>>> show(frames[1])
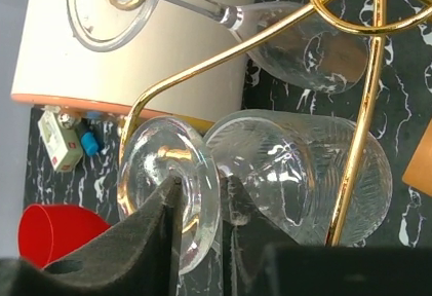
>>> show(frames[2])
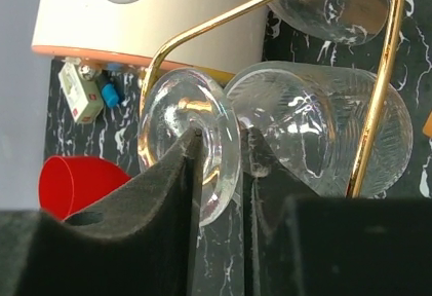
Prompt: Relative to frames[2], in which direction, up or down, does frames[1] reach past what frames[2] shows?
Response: up

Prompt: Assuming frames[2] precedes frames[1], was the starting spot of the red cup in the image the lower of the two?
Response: no

